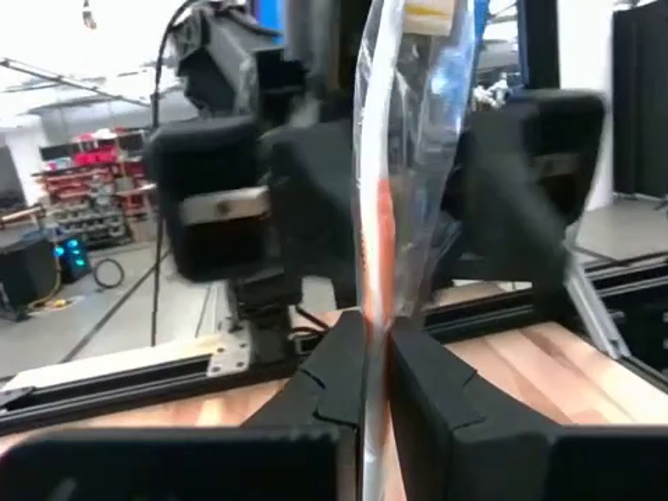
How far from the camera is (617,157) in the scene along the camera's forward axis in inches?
164.57

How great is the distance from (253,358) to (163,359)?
0.516ft

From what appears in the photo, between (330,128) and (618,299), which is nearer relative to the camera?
(330,128)

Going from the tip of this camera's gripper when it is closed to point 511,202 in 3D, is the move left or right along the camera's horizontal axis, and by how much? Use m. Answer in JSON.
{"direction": "right", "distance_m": 0.047}

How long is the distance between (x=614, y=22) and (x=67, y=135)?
5378mm

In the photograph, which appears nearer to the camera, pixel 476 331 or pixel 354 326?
pixel 354 326

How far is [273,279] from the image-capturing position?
525 mm

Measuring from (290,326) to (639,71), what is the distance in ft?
14.817

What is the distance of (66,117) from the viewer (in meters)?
4.717

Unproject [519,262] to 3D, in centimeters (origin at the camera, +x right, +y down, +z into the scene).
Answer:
(5.9, 0.4, 14.3)

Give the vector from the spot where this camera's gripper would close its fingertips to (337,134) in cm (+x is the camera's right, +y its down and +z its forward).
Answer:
(-0.9, -6.1, 4.8)

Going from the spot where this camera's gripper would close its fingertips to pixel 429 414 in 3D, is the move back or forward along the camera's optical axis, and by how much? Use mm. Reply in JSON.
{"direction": "back", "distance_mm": 42}

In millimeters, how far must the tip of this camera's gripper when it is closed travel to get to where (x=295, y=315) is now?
537

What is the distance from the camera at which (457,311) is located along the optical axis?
2.022ft

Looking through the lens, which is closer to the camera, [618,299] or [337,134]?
[337,134]

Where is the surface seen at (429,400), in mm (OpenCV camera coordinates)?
(14, 23, 68)

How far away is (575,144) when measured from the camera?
19.5 centimetres

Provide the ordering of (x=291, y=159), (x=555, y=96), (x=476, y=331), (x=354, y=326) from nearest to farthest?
1. (x=354, y=326)
2. (x=291, y=159)
3. (x=555, y=96)
4. (x=476, y=331)

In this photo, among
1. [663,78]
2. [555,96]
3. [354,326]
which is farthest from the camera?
[663,78]

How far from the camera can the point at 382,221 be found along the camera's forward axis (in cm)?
10.6

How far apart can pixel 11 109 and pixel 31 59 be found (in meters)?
0.559

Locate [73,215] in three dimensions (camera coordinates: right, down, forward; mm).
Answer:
(-2849, -387, 4885)

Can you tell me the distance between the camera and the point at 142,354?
667 millimetres

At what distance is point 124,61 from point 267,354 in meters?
5.008

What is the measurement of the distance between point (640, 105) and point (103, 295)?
5.012 metres

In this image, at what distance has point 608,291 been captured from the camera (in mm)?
595

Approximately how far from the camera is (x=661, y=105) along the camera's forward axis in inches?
148.33
